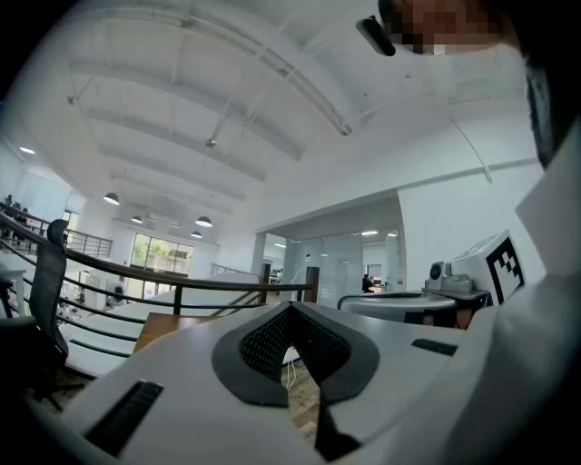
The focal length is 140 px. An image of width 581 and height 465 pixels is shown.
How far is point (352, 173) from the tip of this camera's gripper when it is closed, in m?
2.040

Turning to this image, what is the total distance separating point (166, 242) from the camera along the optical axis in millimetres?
5302

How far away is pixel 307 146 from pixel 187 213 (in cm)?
599.0

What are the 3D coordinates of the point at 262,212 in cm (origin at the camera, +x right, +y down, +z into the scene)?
(-69.4, -58.8, 360.6)

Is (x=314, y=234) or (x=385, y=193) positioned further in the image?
(x=314, y=234)

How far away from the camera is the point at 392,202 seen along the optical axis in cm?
281.7

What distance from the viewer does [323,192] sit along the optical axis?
2.072 metres

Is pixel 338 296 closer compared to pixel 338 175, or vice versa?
pixel 338 175

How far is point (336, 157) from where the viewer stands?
2004mm

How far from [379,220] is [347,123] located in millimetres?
2323

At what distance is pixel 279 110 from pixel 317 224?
10.932ft

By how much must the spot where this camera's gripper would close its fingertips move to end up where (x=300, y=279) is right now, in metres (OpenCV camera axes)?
(0.410, 1.510, 4.496)

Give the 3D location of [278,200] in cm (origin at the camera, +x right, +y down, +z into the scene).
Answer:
(-24.3, -77.9, 310.5)

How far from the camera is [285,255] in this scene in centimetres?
492.7

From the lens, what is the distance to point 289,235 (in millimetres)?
5108

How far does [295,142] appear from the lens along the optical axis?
2.562 metres

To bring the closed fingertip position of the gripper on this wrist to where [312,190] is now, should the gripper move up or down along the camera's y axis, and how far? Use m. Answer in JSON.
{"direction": "up", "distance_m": 0.804}

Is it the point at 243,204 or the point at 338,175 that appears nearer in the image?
the point at 338,175

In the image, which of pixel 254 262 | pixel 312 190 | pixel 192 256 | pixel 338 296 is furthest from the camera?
pixel 192 256

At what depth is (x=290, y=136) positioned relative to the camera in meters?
2.442

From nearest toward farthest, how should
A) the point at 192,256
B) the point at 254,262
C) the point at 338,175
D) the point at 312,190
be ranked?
1. the point at 338,175
2. the point at 312,190
3. the point at 254,262
4. the point at 192,256

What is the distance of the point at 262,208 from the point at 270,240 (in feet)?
5.190

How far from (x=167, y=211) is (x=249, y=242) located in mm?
4489

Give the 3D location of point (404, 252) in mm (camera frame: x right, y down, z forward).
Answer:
(2509, 410, 2463)

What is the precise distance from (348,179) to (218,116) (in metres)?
2.695

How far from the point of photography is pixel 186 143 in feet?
8.286

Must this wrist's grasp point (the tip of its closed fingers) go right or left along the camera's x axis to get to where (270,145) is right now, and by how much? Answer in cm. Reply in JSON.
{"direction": "left", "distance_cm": 42.9}
